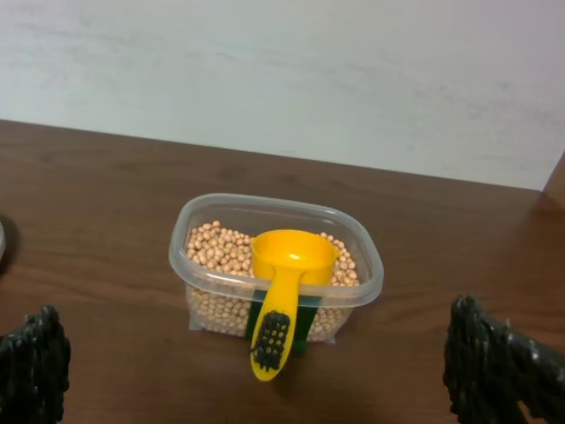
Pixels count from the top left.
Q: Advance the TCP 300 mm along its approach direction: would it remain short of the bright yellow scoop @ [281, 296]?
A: No.
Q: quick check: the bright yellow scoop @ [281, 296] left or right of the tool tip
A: The answer is right.
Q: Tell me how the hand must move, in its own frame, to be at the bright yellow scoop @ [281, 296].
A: Shift 20 mm to the right, 75 mm down and 121 mm forward.
